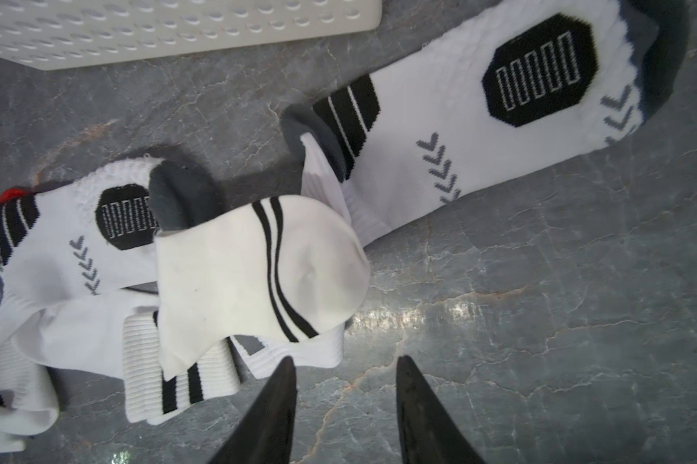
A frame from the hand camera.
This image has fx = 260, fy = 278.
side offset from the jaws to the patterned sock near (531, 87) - Right: 4.1 inches
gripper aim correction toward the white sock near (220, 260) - Left: 2.9 inches and up: 0.1 inches
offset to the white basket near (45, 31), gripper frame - Left: 6.8 inches, up: 4.4 inches and forward: 4.6 inches
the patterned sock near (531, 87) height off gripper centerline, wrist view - Up: 3.4 inches
